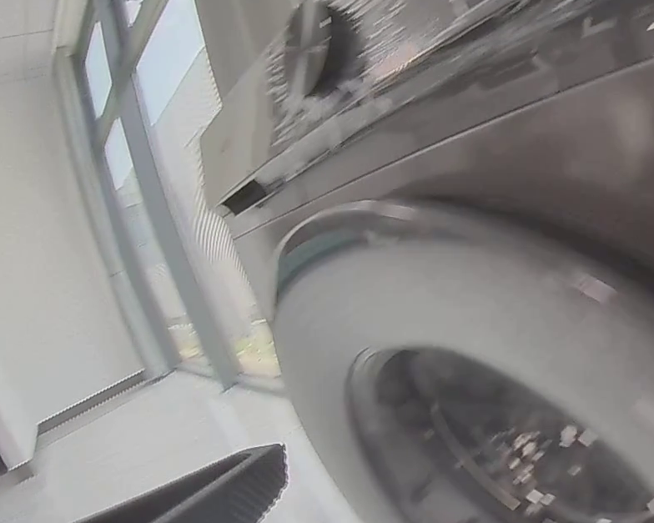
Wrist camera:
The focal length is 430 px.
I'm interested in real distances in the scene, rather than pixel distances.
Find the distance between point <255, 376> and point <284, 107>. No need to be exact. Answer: Approximately 244 cm
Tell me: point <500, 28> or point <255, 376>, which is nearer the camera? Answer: Point <500, 28>
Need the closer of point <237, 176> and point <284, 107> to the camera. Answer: Point <284, 107>
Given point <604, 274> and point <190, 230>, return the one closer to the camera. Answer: Point <604, 274>
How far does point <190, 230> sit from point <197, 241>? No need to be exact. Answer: Approximately 8 cm
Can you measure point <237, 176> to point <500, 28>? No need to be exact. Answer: Approximately 29 cm
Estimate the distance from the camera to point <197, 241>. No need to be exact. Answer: Approximately 247 cm
